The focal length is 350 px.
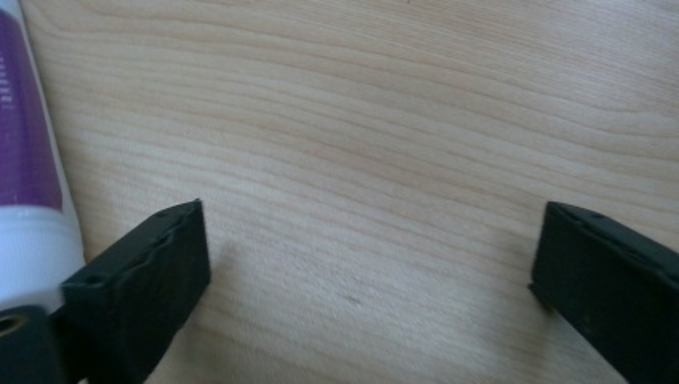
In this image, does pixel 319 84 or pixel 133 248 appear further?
pixel 319 84

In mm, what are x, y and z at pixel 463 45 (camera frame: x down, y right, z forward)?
(-59, 50, 139)

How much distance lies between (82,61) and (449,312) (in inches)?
6.41

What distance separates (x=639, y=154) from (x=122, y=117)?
0.179 meters

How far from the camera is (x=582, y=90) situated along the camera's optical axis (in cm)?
12.8

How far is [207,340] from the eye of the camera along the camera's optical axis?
91mm

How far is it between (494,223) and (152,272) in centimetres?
9.1

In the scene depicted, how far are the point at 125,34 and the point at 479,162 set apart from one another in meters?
0.150

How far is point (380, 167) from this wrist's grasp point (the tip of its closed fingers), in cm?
1.5

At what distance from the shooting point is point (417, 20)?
146mm

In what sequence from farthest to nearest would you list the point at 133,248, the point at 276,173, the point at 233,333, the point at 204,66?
the point at 204,66
the point at 276,173
the point at 233,333
the point at 133,248

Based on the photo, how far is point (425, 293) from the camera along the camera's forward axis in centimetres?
9.6

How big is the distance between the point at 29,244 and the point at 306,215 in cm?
6.8

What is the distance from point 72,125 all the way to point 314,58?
0.299 ft

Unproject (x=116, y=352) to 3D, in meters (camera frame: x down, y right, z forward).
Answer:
(0.026, -0.036, 0.056)

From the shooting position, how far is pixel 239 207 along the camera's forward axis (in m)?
0.108

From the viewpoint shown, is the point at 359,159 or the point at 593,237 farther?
the point at 359,159

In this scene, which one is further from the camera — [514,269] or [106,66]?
[106,66]

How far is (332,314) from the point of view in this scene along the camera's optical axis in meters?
0.093

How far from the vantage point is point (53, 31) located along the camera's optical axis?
0.146 m

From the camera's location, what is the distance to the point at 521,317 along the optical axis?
3.65 inches

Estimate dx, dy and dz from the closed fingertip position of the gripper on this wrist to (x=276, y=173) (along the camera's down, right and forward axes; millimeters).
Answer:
(-12, -29, 0)

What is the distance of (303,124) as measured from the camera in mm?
122

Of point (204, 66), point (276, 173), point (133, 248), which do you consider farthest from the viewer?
point (204, 66)

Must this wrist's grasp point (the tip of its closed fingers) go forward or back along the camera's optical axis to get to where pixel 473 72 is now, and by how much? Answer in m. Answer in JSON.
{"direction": "forward", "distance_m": 0.020}

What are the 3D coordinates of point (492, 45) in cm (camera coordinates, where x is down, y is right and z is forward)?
(-5.9, 6.2, 13.9)

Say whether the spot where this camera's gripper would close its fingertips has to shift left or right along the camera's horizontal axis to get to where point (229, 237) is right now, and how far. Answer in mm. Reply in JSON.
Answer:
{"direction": "left", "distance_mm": 41}
